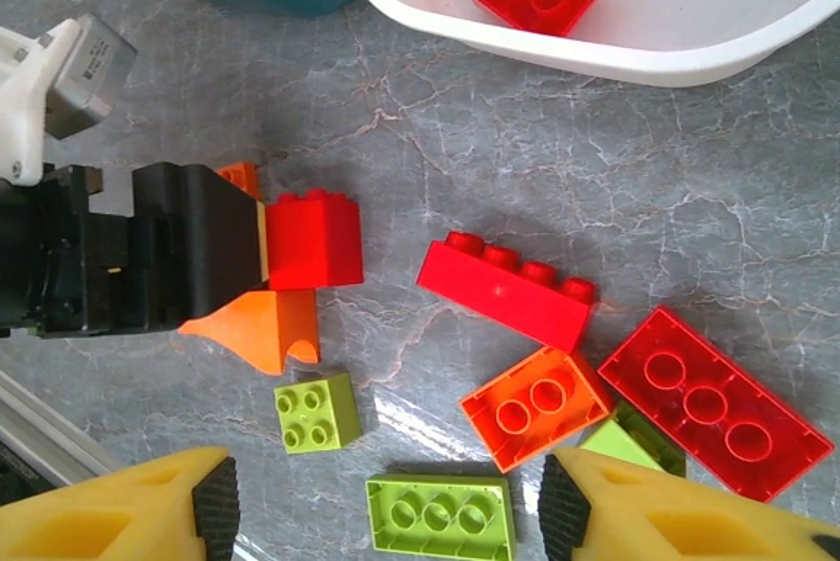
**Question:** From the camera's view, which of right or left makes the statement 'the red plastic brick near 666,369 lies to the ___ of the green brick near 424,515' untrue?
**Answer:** Left

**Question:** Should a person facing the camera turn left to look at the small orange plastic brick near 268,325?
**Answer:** No

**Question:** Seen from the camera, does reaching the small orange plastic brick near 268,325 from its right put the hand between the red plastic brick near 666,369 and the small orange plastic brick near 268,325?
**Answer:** Yes

